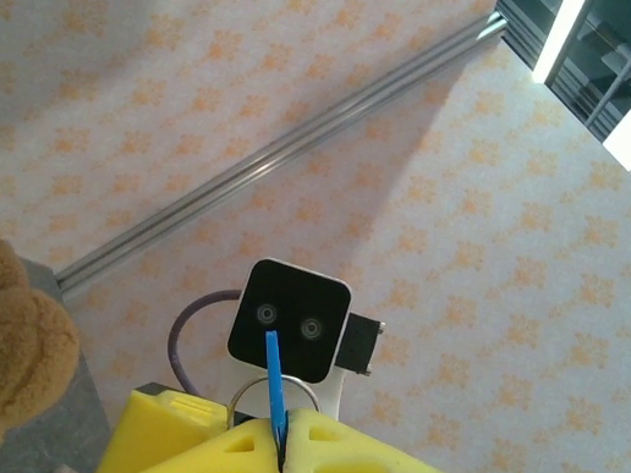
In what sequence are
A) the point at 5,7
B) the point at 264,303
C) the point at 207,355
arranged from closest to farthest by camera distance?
1. the point at 264,303
2. the point at 5,7
3. the point at 207,355

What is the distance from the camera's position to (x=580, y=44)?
284.8 centimetres

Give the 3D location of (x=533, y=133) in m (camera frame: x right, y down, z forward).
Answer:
(0.373, -0.175, 0.858)

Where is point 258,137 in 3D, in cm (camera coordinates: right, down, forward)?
(-10.2, -17.5, 85.9)

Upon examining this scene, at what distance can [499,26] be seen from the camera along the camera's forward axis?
2.957 ft

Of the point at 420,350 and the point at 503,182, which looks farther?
the point at 503,182

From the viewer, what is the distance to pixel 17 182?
0.651 m

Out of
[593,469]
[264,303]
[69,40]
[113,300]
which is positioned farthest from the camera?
[113,300]

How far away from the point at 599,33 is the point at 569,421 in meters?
2.647

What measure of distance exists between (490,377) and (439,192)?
0.316m

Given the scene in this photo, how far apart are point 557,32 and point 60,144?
8.517ft

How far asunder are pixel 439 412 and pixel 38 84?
2.345 feet

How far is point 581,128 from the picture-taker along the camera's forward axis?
0.844 m

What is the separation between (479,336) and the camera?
0.772m

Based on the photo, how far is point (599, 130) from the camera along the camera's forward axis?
298.8 cm

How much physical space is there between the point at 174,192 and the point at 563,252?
2.174 feet

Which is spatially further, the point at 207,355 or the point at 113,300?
the point at 113,300

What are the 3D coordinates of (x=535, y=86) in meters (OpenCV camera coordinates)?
(0.385, -0.264, 0.882)

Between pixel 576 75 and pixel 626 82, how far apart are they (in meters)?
0.427

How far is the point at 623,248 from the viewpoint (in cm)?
77.4

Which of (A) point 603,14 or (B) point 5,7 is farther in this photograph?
(A) point 603,14

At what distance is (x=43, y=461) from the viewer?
1.871ft

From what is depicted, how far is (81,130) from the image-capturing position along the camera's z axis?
63.6 cm
